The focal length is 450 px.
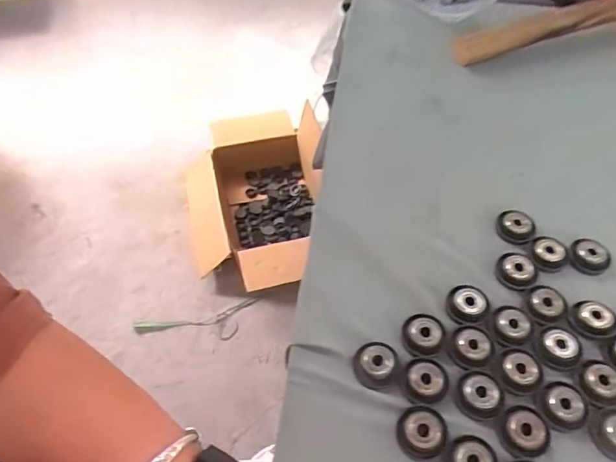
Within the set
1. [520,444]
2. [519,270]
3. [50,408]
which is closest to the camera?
[50,408]

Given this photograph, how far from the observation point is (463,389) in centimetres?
28.4

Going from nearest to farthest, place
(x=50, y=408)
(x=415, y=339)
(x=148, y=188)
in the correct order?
(x=50, y=408)
(x=415, y=339)
(x=148, y=188)

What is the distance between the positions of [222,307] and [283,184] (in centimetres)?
42.7

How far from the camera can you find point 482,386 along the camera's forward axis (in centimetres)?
28.2

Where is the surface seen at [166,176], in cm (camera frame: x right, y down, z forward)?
(-41.5, -15.5, 141.2)

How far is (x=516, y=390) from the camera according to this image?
0.284 m

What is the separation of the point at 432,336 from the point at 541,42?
1.285 feet

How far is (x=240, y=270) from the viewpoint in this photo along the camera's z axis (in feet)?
3.376

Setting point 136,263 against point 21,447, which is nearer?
point 21,447

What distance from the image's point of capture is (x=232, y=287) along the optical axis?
109.7 centimetres

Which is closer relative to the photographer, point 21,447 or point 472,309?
point 21,447

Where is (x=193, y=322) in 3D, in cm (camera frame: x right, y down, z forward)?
(-26.7, 22.1, 108.0)

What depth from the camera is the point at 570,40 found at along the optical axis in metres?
0.518

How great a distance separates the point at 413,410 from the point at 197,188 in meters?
1.155

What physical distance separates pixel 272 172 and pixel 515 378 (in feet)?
3.665

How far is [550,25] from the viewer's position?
0.515 m

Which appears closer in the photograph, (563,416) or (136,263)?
(563,416)

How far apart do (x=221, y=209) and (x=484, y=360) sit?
1051 mm

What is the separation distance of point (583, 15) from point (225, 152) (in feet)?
3.159

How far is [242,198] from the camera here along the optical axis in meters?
1.333

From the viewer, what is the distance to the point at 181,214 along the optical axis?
132.1 centimetres

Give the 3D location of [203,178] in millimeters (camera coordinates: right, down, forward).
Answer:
(-291, -143, 1338)
